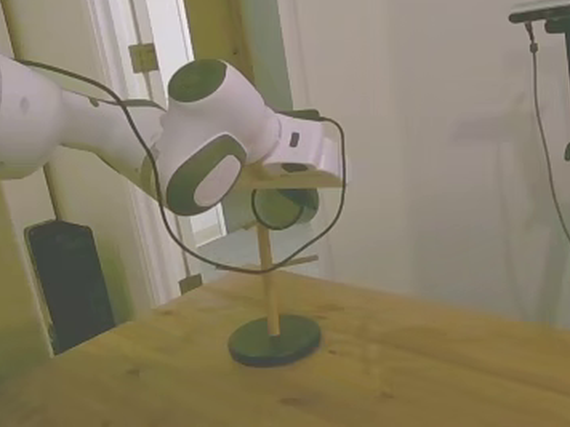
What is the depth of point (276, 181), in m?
0.88
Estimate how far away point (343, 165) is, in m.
0.84
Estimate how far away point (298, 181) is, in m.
0.87
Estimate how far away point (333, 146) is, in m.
0.82
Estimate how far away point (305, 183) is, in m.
0.87
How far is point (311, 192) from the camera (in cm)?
93.8
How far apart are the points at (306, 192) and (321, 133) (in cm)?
14.0
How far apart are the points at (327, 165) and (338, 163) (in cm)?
2.4
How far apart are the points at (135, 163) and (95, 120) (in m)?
0.07
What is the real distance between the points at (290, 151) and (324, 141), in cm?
5.3
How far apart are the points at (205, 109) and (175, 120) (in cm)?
3.8
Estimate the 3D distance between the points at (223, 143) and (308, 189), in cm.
23.4
